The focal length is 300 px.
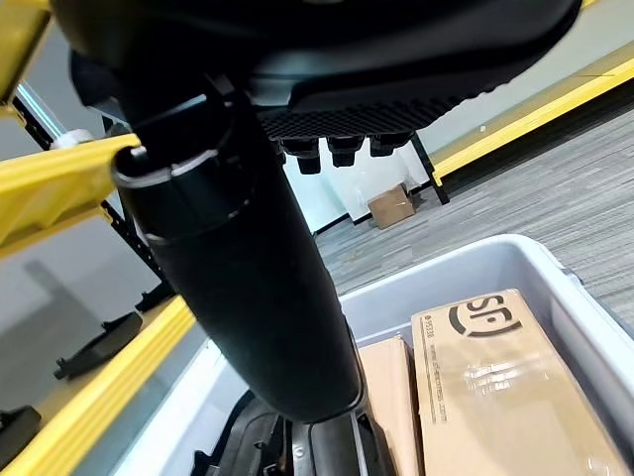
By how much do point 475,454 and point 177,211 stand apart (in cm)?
29.6

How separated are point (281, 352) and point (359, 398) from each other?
0.041m

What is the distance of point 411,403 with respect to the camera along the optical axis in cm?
34.3

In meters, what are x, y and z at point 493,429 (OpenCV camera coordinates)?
(0.148, 0.150, 0.244)

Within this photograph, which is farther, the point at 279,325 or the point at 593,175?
the point at 593,175

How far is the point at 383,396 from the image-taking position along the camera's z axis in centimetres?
36.1

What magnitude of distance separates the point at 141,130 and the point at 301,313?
0.048 meters

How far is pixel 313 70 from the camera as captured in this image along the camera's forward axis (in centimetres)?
4.9

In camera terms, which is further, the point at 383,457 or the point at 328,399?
the point at 383,457

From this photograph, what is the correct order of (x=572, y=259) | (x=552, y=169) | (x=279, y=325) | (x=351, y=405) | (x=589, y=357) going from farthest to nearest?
(x=552, y=169)
(x=572, y=259)
(x=589, y=357)
(x=351, y=405)
(x=279, y=325)

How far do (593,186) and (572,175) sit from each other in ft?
0.476

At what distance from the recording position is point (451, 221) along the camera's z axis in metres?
1.435

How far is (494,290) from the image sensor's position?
15.70 inches

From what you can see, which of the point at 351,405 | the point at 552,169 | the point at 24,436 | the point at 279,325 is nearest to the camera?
the point at 279,325

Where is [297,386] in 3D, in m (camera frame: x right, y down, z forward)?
(-0.004, 0.036, 0.078)

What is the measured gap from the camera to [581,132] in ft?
4.411

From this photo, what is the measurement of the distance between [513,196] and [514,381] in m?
1.269

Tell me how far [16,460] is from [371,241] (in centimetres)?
166.9

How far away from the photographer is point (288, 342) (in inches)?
2.76

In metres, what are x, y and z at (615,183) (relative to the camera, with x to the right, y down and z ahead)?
(1.002, -0.210, 0.971)

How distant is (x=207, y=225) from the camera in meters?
0.054

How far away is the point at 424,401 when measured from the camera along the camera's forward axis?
0.300 metres

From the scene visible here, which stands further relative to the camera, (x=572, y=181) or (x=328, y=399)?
(x=572, y=181)
